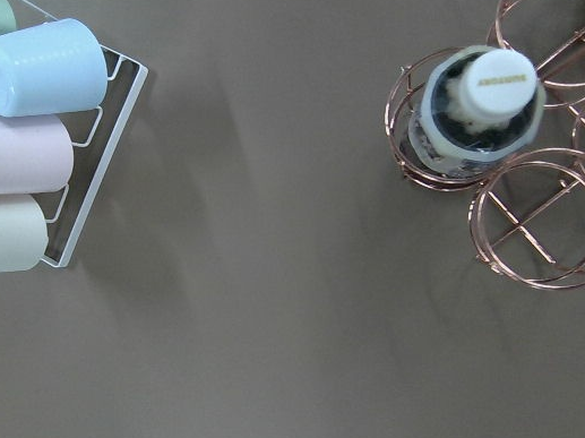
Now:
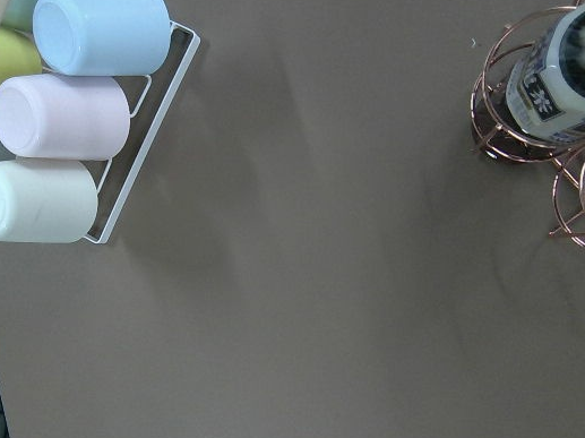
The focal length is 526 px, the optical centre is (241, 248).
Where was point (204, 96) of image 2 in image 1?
[153, 124]
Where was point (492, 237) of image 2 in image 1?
[424, 258]
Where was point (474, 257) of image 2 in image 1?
[407, 278]
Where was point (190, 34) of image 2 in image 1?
[137, 65]
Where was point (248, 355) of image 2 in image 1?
[199, 374]
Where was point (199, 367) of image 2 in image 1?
[154, 385]
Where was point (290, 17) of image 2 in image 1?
[231, 47]
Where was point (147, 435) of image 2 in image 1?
out of view
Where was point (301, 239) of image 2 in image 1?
[245, 262]
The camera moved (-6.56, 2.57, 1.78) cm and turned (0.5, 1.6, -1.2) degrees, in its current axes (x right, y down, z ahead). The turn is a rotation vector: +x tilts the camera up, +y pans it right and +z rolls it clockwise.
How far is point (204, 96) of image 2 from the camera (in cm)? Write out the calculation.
Same point in image 1: (153, 124)
Lens distortion: small
With the camera's turn undone = (153, 124) rotated by (-0.5, -1.6, 1.2) degrees = (141, 126)
Shift in x = 141 − 204 = -63 px
Pixels from centre = 141 − 241 = -100 px
Depth = (focal length × move right − pixels from centre × move ahead) / shift = (526 × (-6.56) − (-100) × 1.78) / (-63) = (-3450.56 − (-178)) / (-63) = -3272.56 / (-63) = 51.9 cm
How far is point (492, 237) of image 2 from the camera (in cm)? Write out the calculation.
Same point in image 1: (424, 258)
Lens distortion: small
With the camera's turn undone = (424, 258) rotated by (-0.5, -1.6, 1.2) degrees = (407, 266)
Shift in x = 407 − 492 = -85 px
Pixels from centre = 407 − 241 = 166 px
Depth = (focal length × move right − pixels from centre × move ahead) / shift = (526 × (-6.56) − 166 × 1.78) / (-85) = (-3450.56 − 295.48) / (-85) = -3746.04 / (-85) = 44.1 cm
